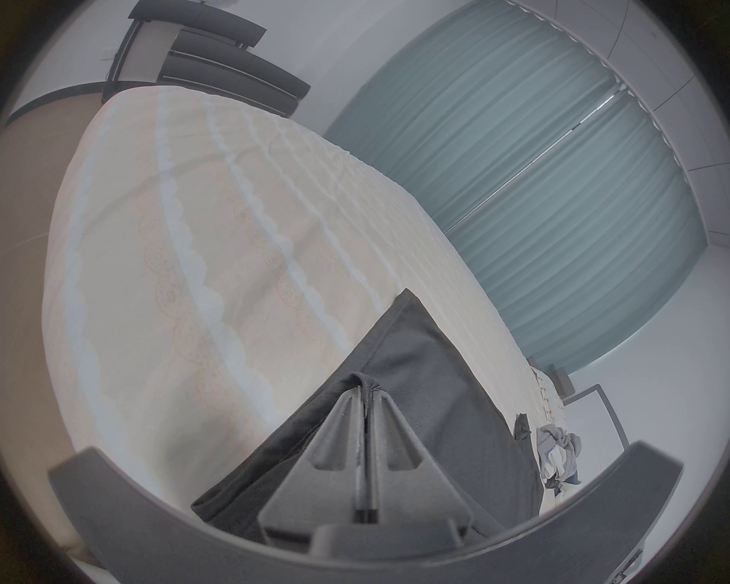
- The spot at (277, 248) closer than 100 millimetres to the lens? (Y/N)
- N
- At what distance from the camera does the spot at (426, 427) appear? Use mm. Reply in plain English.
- The depth of the spot at (426, 427) is 152 millimetres.
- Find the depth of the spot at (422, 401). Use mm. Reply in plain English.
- Seen from the camera, the spot at (422, 401) lies at a depth of 168 millimetres.
